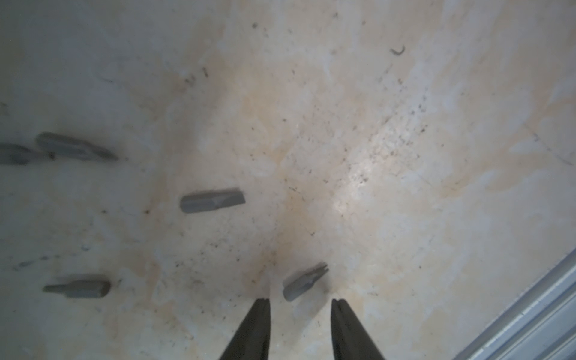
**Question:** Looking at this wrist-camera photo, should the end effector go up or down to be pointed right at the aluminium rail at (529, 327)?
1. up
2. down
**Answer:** 2

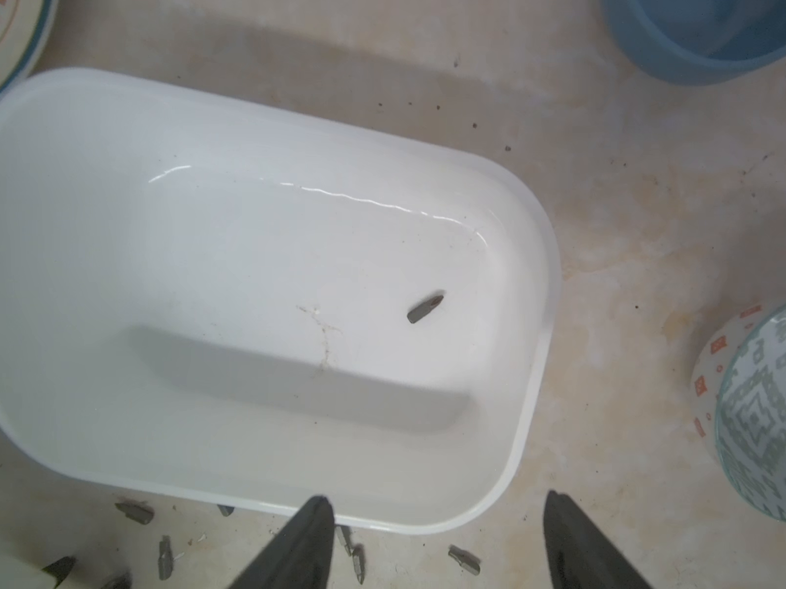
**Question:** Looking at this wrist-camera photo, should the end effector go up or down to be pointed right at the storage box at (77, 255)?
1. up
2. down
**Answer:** 1

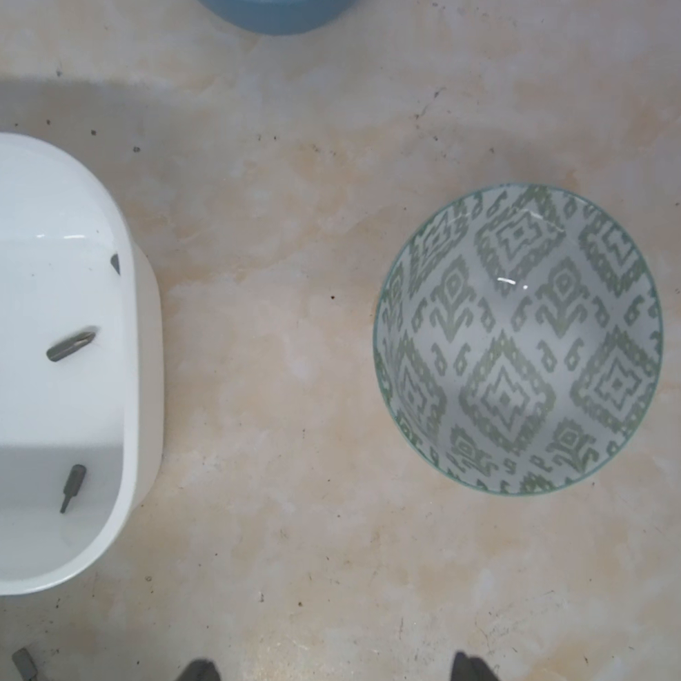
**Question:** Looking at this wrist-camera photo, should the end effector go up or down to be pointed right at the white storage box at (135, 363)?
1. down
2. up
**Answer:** 2

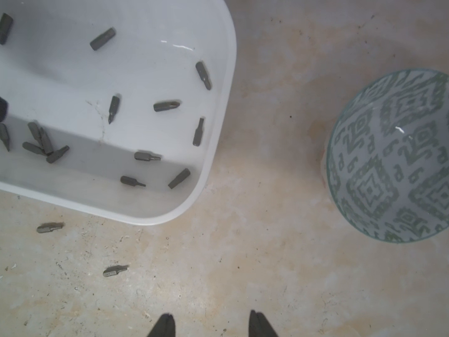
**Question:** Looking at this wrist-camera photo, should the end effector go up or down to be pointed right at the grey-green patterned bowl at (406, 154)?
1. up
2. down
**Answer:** 1

